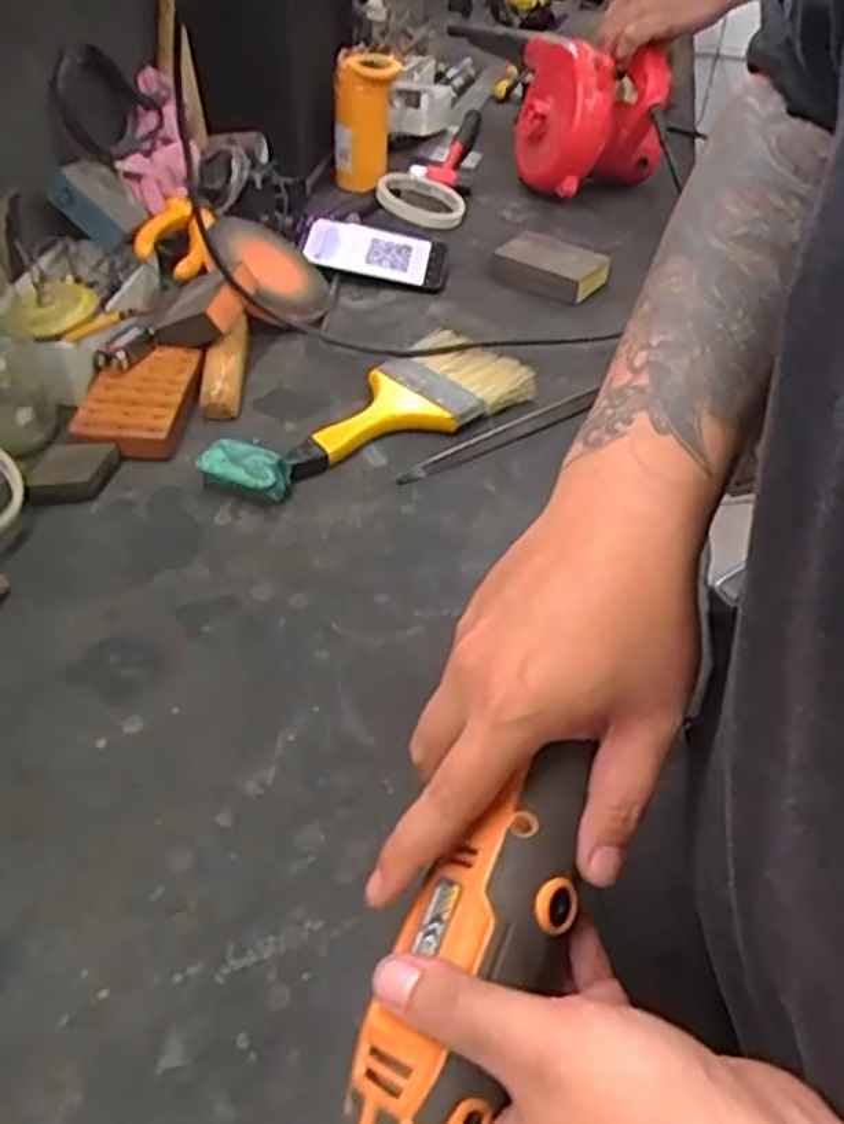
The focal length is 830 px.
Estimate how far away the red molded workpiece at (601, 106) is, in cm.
98.8
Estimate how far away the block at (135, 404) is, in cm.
66.2
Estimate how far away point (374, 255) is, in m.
0.851
